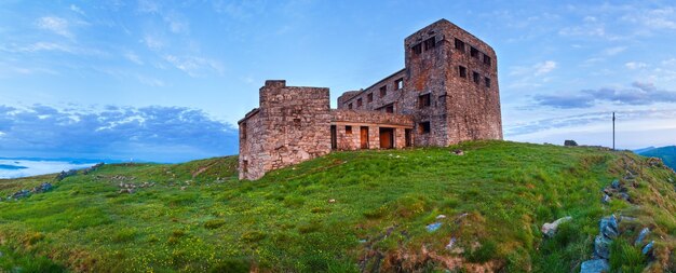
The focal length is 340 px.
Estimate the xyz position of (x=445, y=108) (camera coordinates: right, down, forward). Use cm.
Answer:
(1023, -267, 3275)

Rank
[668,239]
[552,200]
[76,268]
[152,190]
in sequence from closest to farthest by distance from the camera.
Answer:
1. [668,239]
2. [76,268]
3. [552,200]
4. [152,190]

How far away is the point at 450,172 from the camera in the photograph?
17562 mm

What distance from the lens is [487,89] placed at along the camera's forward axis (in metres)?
39.3

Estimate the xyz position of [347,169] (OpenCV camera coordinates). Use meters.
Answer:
(0.52, 1.90, 19.56)

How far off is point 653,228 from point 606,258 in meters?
1.42

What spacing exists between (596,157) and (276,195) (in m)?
25.0

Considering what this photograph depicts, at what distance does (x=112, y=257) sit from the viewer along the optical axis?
892cm

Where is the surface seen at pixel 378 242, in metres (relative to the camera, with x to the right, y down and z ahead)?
(1.10, 2.88, 9.35)

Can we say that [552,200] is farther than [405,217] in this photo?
Yes

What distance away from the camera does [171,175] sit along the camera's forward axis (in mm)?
39656

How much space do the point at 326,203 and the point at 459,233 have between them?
556cm

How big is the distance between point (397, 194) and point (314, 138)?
12183 millimetres

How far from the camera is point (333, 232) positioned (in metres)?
10.1

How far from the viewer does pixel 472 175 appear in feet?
54.2

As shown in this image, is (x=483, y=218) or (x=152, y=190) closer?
(x=483, y=218)

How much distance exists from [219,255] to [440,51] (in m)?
29.9

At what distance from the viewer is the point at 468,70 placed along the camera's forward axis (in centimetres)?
3584

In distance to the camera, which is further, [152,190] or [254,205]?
[152,190]

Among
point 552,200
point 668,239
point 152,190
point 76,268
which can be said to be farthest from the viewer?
point 152,190

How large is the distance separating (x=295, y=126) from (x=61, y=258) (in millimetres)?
15841

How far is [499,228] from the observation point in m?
9.86

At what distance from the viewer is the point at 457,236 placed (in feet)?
30.2
